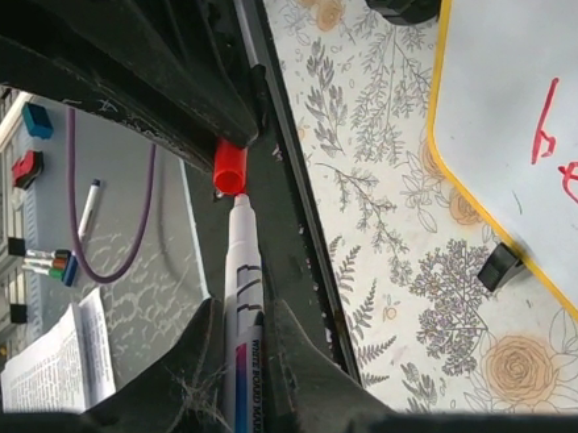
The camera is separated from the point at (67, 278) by 0.703 metres.
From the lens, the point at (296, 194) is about 0.483 metres away.
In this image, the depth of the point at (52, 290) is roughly 0.745 metres.
